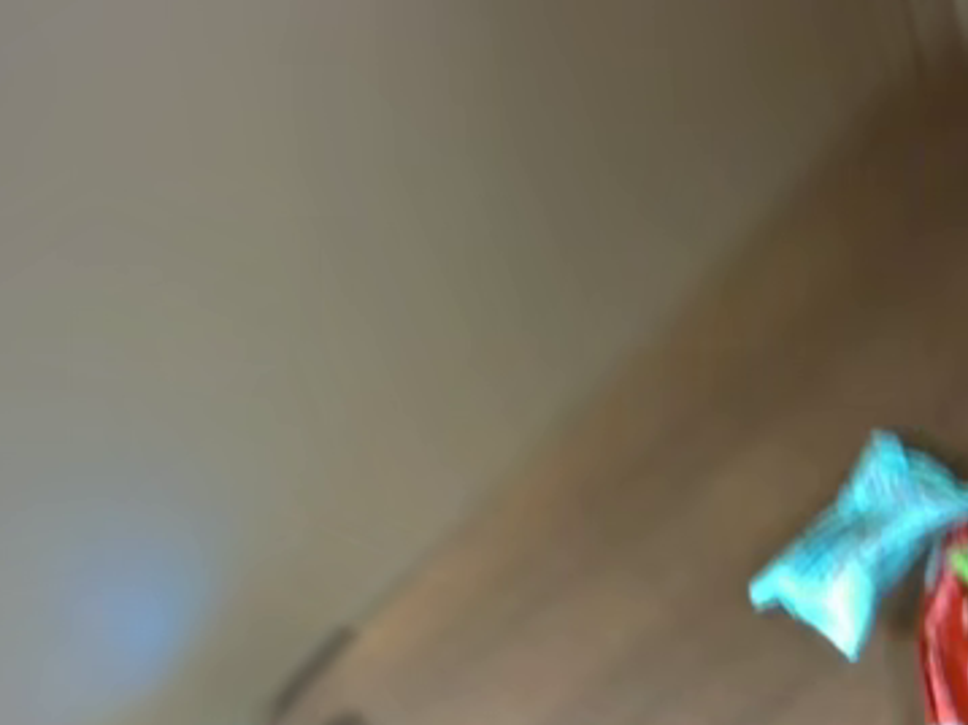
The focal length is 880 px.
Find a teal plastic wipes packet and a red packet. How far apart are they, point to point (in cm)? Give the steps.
Teal plastic wipes packet: pixel (901, 501), depth ≈ 49.6 cm
Red packet: pixel (945, 626), depth ≈ 47.9 cm
Gap across the image ≈ 7.0 cm
Depth gap = 49.6 - 47.9 = 1.7 cm
Straight-line distance = √(gap across the image² + depth gap²) = √(7.0² + 1.7²) = 7.2 cm
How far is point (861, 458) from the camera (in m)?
0.568
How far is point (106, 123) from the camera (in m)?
0.457
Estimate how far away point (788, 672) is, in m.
0.537
